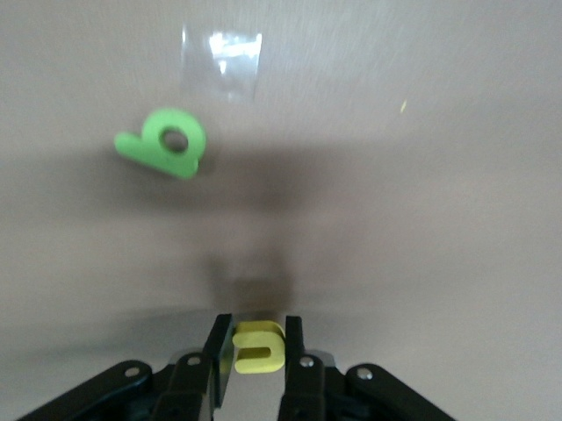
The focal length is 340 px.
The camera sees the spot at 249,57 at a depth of 0.135 m.
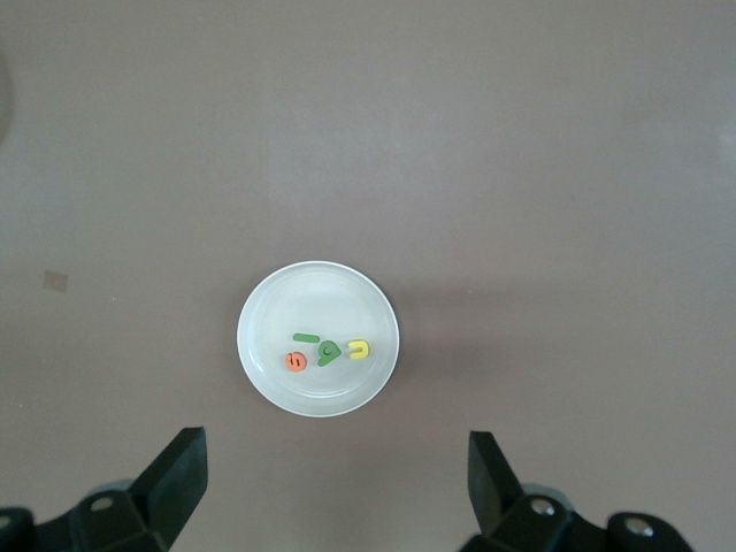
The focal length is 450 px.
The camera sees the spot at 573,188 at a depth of 0.536 m.
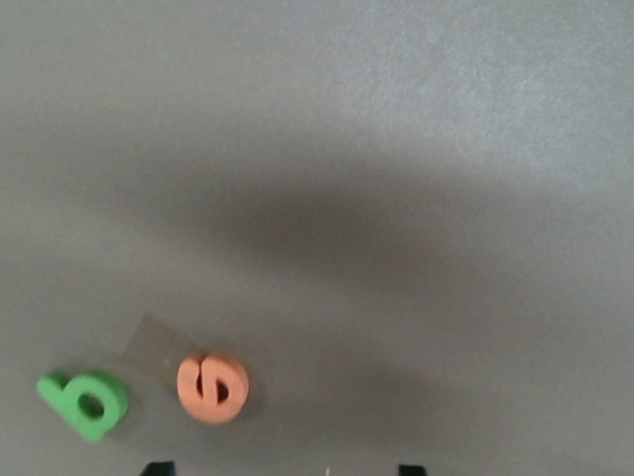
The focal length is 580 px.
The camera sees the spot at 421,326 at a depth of 0.201 m.
